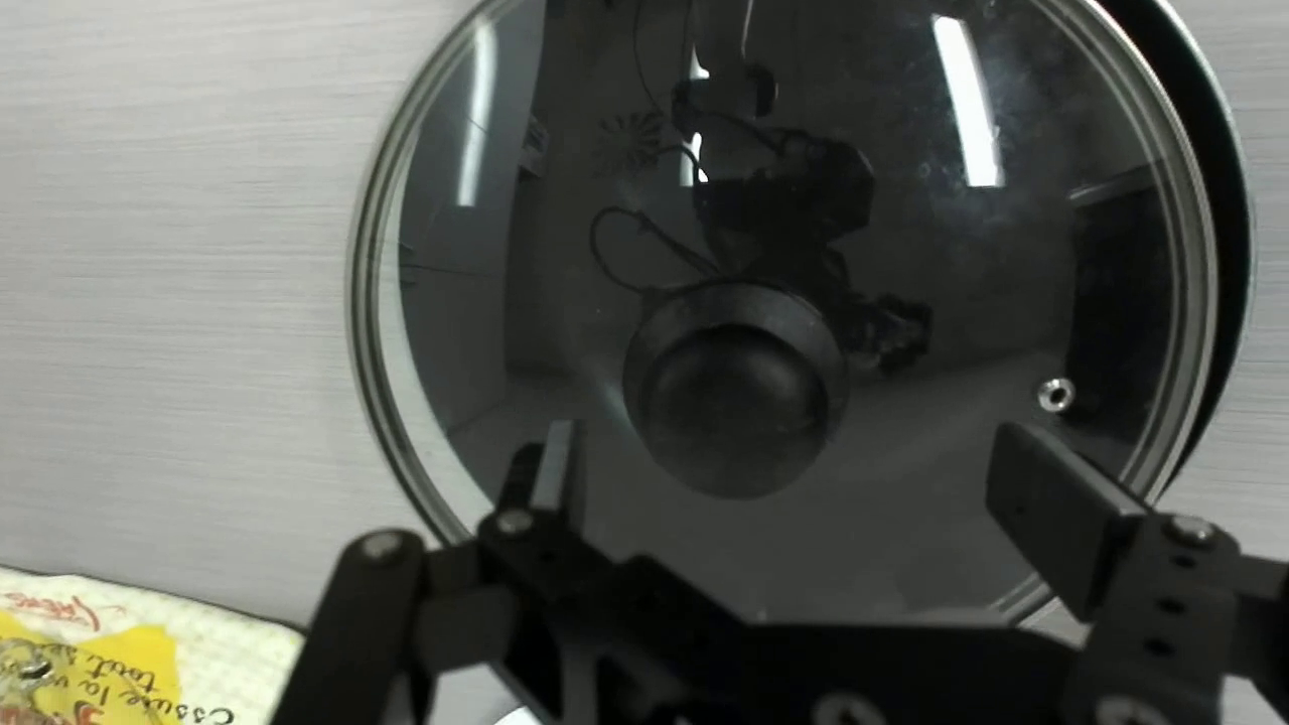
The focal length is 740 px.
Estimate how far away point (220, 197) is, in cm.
37.8
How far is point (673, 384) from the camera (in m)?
0.179
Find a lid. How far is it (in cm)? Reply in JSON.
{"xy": [808, 189], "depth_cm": 29.3}
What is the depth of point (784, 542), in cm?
33.9
